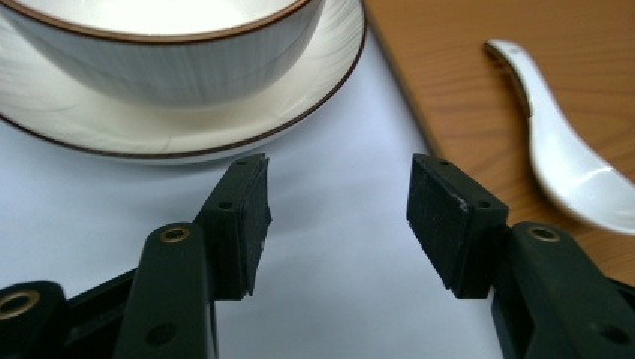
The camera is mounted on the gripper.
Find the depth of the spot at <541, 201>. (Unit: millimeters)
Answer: around 154 mm
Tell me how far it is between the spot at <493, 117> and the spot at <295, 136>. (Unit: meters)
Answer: around 0.109 m
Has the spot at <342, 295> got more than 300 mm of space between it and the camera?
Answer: no
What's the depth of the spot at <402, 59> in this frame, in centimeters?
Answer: around 18.7 cm
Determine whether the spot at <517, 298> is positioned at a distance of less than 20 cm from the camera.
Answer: yes
